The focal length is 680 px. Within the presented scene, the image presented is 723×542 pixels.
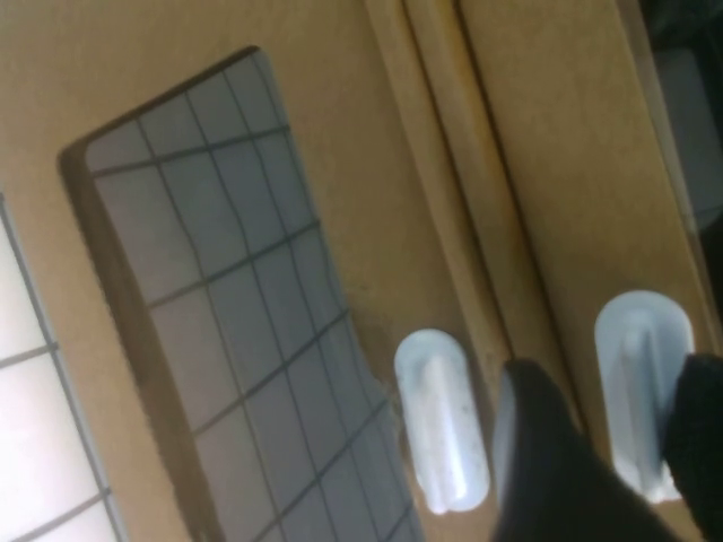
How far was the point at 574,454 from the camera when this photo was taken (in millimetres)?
69

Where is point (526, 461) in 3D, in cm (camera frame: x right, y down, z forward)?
(1.6, 1.7, 6.4)

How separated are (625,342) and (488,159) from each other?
0.04 metres

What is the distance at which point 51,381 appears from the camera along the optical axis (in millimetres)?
224

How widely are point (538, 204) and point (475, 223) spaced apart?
0.040 feet

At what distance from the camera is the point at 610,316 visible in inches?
4.85

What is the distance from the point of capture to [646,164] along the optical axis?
117 mm

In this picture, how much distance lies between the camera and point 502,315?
134 mm

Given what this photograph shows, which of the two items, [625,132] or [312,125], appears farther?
[312,125]

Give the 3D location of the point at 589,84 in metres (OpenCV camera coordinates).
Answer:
(0.041, -0.033, 0.118)

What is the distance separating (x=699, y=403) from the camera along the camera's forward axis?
0.348 ft

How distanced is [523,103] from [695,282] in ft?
0.14

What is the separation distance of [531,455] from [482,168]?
70 mm

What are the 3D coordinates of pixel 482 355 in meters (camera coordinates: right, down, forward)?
(0.026, 0.015, 0.137)

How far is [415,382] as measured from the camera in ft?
0.46

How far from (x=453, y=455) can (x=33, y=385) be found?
0.15 metres

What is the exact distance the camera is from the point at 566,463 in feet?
0.21

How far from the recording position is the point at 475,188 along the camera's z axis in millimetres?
129
